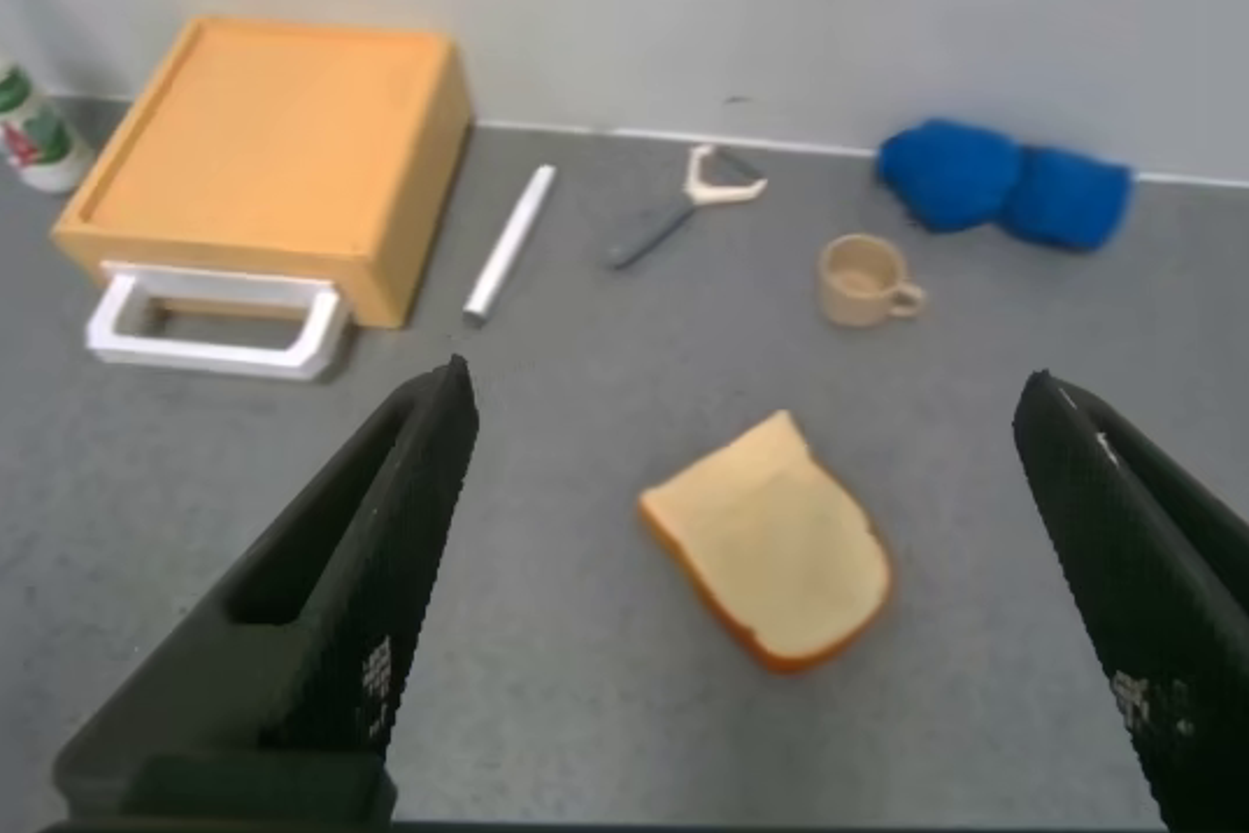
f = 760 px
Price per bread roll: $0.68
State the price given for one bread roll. $0.68
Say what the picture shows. A robot gripper's two dark fingers reach over a grey surface holding assorted items, including a slice of bread, a small mug, a peeler, a blue item and an orange box with a white handle.
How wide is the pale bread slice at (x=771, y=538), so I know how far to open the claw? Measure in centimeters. I'd estimate 10.5cm.
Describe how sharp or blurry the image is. Somewhat soft and blurry
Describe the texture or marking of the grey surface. It is matte with faint, uneven mottling.
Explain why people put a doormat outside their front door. It lets people wipe dirt and moisture off their shoes before coming in.
